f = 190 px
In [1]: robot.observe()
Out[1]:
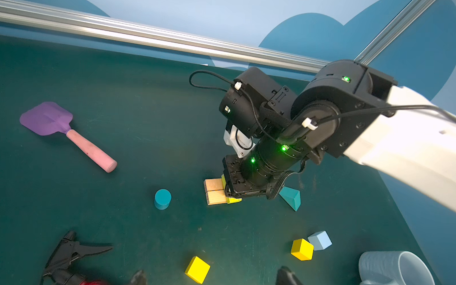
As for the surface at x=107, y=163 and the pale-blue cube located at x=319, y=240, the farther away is the pale-blue cube located at x=319, y=240.
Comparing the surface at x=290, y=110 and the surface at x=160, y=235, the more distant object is the surface at x=160, y=235.
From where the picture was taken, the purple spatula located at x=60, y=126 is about 0.342 m away.
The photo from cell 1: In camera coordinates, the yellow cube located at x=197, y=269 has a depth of 0.300 m.
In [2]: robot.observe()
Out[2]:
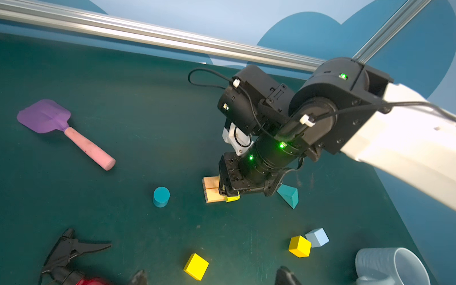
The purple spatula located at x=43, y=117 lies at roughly 0.342 m from the camera.
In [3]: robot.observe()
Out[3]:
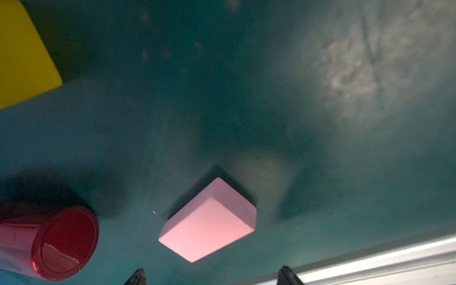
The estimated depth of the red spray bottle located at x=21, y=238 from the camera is 0.103 m.
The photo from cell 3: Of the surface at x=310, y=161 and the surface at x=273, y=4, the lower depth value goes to the surface at x=273, y=4.
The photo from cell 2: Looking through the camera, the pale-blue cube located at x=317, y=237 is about 0.425 m away.
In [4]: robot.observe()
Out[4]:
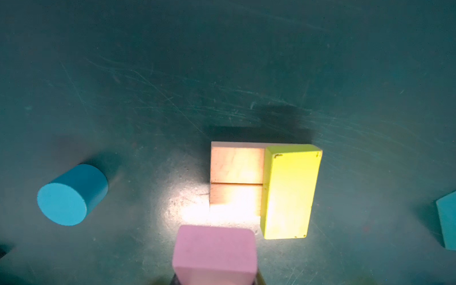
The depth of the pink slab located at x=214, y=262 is 0.066 m.
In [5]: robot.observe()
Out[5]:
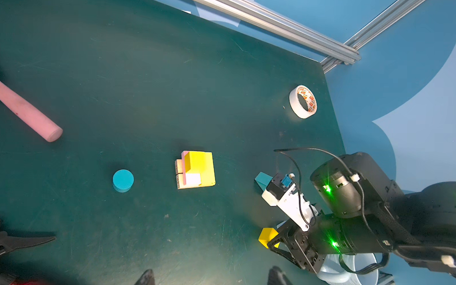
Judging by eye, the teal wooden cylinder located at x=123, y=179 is 0.280 m from the camera.
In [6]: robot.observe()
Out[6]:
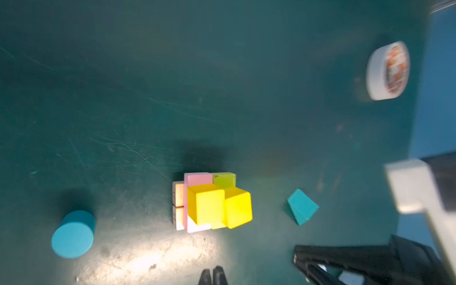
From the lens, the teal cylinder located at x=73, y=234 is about 0.145 m away.
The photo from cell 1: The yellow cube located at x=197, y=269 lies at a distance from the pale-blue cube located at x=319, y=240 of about 0.281 m.
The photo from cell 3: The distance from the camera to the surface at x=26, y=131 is 0.110 m.
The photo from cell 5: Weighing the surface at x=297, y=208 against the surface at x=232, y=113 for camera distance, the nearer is the surface at x=297, y=208.
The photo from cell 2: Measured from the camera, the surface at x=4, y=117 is 0.334 m away.
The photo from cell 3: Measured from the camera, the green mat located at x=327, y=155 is 0.086 m away.
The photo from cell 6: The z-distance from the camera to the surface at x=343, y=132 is 0.390 m.
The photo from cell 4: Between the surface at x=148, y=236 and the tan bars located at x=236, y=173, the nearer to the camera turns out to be the tan bars located at x=236, y=173.
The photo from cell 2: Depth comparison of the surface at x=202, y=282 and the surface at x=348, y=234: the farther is the surface at x=348, y=234.
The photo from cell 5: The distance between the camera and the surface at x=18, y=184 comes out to 0.235 m.
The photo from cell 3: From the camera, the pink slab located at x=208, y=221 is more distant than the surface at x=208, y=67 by 0.023 m.
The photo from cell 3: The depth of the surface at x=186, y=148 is 0.098 m.
